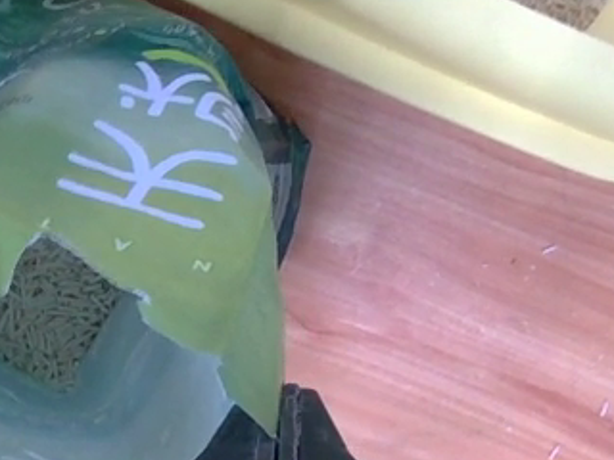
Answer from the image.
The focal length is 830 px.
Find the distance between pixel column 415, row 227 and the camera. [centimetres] The depth of pixel column 415, row 227 is 35.9 centimetres.
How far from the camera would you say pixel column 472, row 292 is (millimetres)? From the lens, pixel column 472, row 292 is about 365 millimetres away.
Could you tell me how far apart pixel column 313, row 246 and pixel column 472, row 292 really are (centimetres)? Pixel column 313, row 246 and pixel column 472, row 292 sit about 7.3 centimetres from each other.
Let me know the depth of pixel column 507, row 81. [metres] The estimated depth of pixel column 507, row 81 from the camera is 0.242 metres.
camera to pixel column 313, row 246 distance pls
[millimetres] Pixel column 313, row 246 lies at roughly 361 millimetres from the camera.
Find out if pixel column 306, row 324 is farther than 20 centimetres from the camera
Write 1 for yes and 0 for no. 1
